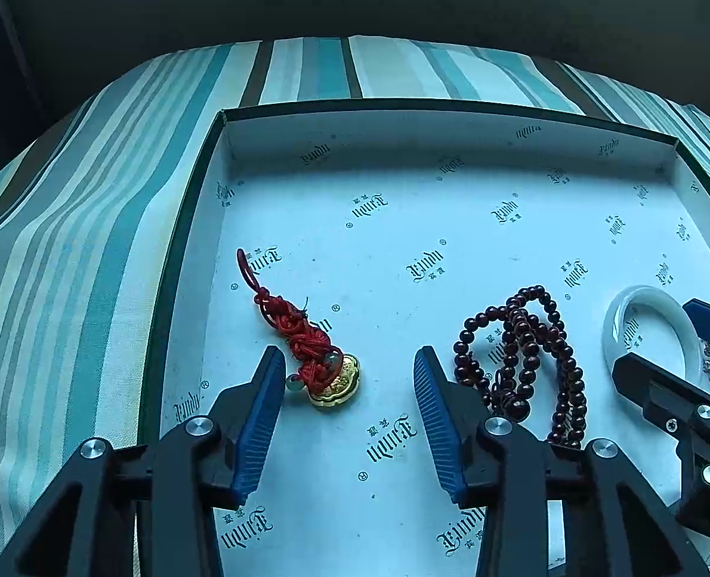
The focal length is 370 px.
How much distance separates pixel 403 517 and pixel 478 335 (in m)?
0.076

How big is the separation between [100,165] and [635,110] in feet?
1.838

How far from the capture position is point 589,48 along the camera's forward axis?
0.504 m

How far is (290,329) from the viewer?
0.423 feet

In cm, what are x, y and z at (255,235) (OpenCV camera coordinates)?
(-4.7, -2.5, 16.6)

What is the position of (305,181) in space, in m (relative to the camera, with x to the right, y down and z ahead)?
(-0.026, -0.056, 0.185)

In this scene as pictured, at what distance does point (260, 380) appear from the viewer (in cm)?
10.1

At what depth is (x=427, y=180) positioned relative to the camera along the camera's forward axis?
0.188 m

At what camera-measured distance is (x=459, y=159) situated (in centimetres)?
19.7

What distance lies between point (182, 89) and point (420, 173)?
0.830 feet

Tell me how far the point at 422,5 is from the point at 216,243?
0.568m

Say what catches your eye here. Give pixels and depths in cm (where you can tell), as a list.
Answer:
- striped cloth (52,269): 15.3 cm
- dark red bead strand (524,358)
- red knotted charm (303,338): 12.8 cm

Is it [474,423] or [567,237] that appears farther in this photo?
[567,237]

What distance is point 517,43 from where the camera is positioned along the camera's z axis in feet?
1.702

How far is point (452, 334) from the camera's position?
142mm

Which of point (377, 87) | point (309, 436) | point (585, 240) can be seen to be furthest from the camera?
point (377, 87)

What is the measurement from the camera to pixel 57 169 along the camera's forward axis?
9.05 inches

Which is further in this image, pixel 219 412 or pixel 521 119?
pixel 521 119
